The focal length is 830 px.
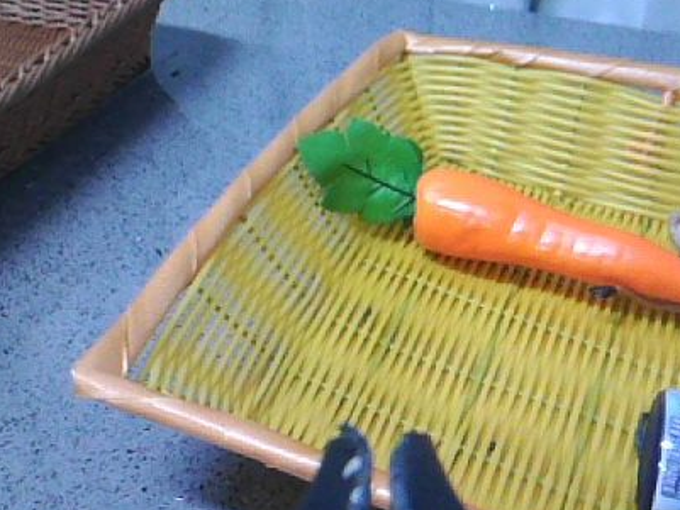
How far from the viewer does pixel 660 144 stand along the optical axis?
409 mm

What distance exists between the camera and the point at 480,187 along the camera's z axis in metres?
0.379

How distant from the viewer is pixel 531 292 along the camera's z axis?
0.379 m

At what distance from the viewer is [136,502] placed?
1.012 feet

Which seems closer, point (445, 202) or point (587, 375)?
point (587, 375)

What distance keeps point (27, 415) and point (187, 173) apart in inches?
7.13

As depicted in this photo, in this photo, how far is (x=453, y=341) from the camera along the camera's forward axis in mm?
356

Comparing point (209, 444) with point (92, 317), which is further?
point (92, 317)

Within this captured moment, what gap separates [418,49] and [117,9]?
0.177m

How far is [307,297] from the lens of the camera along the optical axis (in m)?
0.364

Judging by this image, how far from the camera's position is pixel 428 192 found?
1.258 ft

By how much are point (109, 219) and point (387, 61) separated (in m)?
0.170

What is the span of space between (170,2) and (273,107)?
18.9 cm

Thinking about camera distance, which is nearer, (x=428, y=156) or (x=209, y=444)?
(x=209, y=444)

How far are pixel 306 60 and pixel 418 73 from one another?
151 millimetres

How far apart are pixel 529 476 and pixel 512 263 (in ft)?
0.357

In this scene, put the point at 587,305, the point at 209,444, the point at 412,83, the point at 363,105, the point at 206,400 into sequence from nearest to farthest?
the point at 206,400 → the point at 209,444 → the point at 587,305 → the point at 363,105 → the point at 412,83

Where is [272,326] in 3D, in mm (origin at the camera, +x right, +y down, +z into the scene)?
(-28, 30, 344)

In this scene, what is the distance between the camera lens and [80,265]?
418 millimetres

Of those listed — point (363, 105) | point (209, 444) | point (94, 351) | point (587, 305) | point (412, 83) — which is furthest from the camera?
point (412, 83)

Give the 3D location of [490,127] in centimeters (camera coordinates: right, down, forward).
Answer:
(8.1, -6.8, 44.5)

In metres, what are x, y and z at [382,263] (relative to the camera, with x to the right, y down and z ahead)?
(0.020, 0.004, 0.395)

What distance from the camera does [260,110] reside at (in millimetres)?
534
